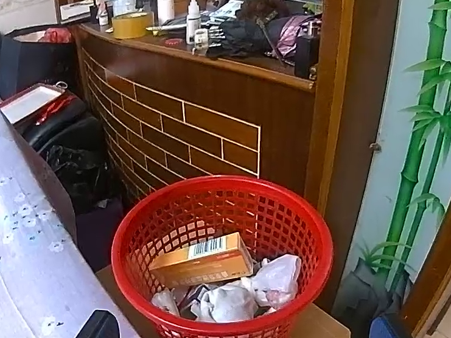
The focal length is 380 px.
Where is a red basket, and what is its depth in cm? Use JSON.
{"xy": [276, 223], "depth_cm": 42.7}
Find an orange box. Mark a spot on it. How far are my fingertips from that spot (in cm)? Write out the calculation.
Where the fingertips would meet: at (247, 317), depth: about 12.9 cm
Orange box: at (218, 259), depth: about 38.9 cm
Ahead = object depth - fingertip depth = 38.9 - 12.9 = 26.0 cm
Right of the fingertips: about -2.8 cm
Down from the fingertips: about 1.1 cm
Total distance = sqrt(ahead^2 + right^2 + down^2) = sqrt(26.0^2 + (-2.8)^2 + 1.1^2) = 26.2 cm
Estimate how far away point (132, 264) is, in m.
0.358
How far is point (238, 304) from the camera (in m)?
0.343
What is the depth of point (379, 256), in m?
0.766
